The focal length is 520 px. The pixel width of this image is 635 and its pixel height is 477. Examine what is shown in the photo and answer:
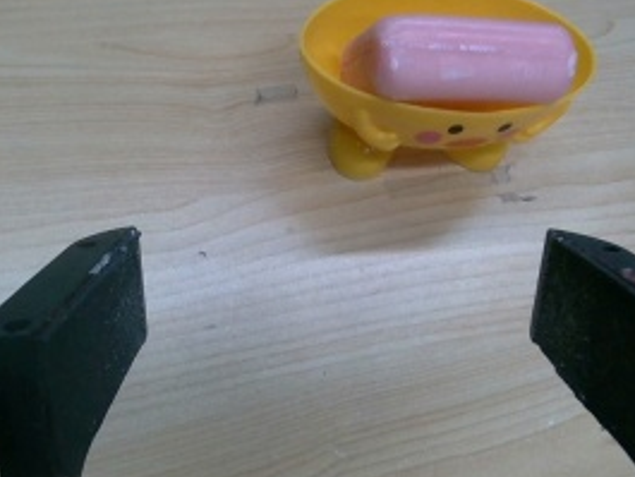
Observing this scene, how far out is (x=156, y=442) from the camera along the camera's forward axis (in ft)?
0.57

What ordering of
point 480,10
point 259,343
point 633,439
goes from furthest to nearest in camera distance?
point 480,10, point 259,343, point 633,439

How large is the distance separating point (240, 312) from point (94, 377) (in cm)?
12.3

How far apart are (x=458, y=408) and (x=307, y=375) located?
5.8 cm

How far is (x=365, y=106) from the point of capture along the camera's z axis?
0.627 feet

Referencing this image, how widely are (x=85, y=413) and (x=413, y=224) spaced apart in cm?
18.0

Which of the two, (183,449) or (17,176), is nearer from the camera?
(183,449)

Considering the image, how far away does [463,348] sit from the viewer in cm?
21.0

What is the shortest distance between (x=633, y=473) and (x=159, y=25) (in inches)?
11.30

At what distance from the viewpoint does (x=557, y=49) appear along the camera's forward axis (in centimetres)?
18.9

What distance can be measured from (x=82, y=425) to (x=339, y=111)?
0.511 ft

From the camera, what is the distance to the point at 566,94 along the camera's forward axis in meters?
0.20

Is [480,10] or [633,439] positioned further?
[480,10]

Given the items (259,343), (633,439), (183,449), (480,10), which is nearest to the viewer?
(633,439)

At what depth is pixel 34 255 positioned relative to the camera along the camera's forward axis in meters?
0.19

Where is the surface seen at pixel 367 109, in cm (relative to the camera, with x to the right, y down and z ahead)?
(1.8, -4.8, 19.2)

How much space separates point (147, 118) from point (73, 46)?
58mm

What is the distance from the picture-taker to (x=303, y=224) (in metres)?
0.22

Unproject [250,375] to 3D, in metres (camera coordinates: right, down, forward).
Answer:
(-0.025, 0.050, 0.189)

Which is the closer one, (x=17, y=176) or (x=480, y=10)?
(x=17, y=176)

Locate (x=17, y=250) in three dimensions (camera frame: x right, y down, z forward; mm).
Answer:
(-115, 5, 193)

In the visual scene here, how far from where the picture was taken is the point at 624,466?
0.20m

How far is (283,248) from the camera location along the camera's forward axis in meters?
0.22
